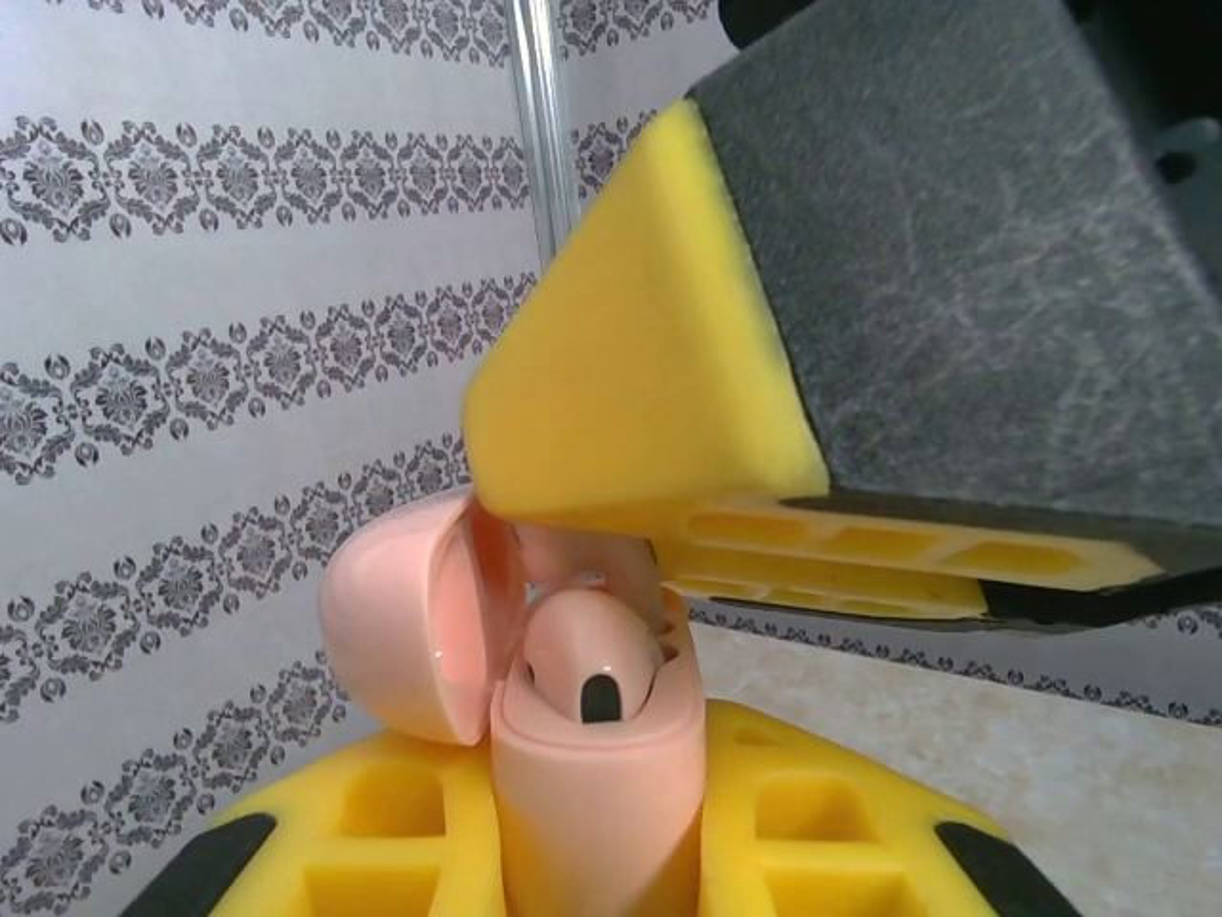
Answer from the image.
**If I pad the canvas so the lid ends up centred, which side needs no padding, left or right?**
right

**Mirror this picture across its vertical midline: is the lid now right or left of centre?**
right

